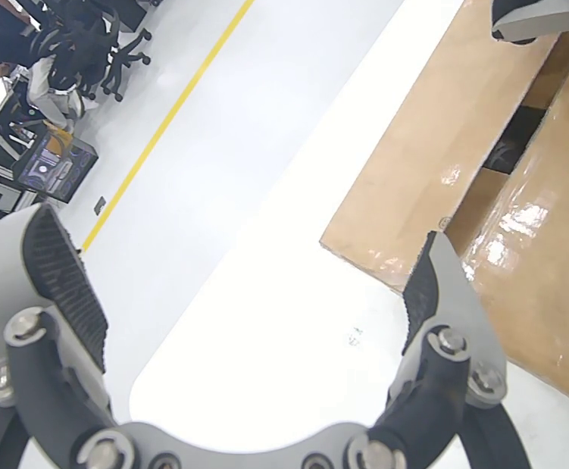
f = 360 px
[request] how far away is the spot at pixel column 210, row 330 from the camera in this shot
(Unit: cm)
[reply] Around 61.5 cm.
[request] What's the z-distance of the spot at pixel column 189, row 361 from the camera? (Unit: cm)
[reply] Around 61.6 cm.
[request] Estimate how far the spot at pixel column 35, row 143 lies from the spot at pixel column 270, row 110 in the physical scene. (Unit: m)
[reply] Around 1.858 m.
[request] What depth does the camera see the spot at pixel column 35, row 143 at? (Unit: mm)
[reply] Around 2383 mm.
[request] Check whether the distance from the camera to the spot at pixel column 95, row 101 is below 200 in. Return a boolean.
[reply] True
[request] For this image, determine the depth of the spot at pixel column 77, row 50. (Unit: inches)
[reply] Around 101.5 in.
